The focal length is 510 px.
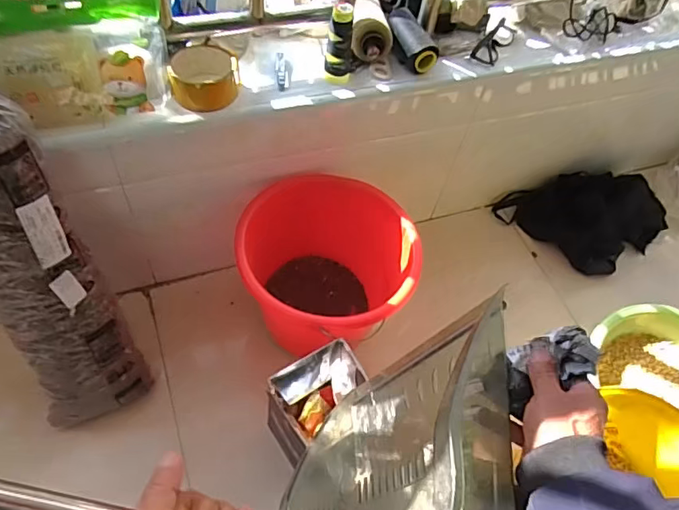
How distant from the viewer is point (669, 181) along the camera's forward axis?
1157 mm

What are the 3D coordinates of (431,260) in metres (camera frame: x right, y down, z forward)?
(0.199, 0.011, 1.101)

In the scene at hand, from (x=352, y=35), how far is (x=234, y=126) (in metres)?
0.222

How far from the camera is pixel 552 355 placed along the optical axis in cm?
46.0

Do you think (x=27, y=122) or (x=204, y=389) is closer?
(x=27, y=122)

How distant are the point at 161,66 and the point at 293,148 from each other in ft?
0.702

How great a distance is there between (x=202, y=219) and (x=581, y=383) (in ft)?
2.137

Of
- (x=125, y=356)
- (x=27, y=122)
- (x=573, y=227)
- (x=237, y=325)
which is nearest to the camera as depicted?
(x=27, y=122)

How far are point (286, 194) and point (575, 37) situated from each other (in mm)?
568

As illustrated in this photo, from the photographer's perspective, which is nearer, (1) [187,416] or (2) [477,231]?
(1) [187,416]

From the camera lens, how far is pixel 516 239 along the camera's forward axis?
1.125 meters

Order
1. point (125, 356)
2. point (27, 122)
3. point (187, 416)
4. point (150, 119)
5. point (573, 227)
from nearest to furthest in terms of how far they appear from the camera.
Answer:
point (27, 122)
point (150, 119)
point (125, 356)
point (187, 416)
point (573, 227)

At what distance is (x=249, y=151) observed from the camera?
76.6 centimetres

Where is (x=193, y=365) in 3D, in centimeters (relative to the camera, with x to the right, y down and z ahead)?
(-25.7, 19.5, 89.7)

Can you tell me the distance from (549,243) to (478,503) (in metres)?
0.788

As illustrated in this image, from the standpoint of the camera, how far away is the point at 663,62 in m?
1.568

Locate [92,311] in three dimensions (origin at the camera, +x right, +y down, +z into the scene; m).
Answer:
(-0.340, 0.077, 0.703)

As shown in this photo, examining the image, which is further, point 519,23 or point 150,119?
point 519,23

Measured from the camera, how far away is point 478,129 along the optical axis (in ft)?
3.184

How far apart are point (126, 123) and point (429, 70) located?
0.455 metres

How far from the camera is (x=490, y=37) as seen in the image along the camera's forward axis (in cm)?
84.7

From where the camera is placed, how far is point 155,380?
862mm

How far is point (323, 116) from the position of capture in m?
0.774
